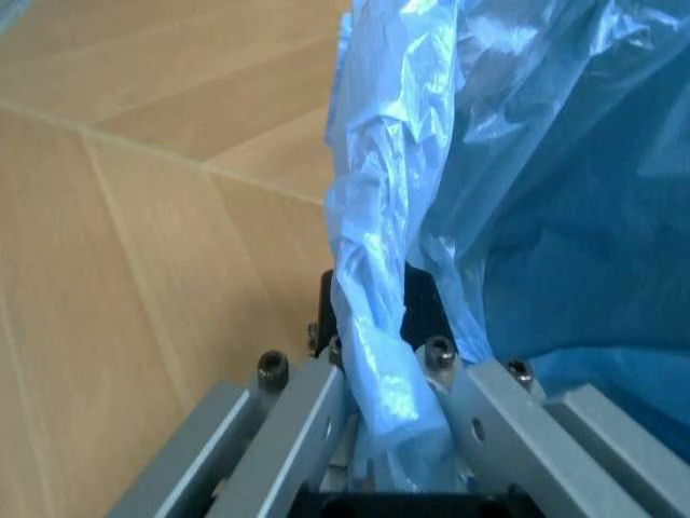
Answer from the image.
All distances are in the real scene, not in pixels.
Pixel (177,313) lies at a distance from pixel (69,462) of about 16.4cm.
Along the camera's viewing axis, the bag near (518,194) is 22.3cm out.
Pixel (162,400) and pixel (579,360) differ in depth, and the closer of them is pixel (579,360).
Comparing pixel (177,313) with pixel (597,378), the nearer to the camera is pixel (597,378).
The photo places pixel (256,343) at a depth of 47.4cm.
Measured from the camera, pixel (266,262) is 52.6cm away.
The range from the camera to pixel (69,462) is 38.7cm.
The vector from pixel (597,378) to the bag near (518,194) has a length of 9.4cm.
